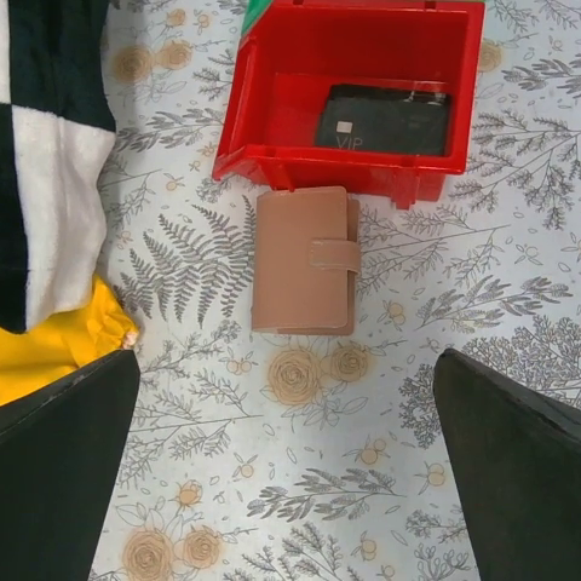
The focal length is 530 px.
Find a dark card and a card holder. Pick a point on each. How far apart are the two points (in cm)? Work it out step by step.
Dark card: at (385, 119), depth ≈ 39.0 cm
Card holder: at (304, 259), depth ≈ 37.7 cm
Difference in the image plane ≈ 12.2 cm
Depth difference = 39.0 - 37.7 = 1.3 cm
Straight-line distance = √(difference in the image plane² + depth difference²) = √(12.2² + 1.3²) = 12.3 cm
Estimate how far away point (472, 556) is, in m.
0.347
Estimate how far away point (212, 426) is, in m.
0.393
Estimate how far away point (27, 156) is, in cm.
33.4
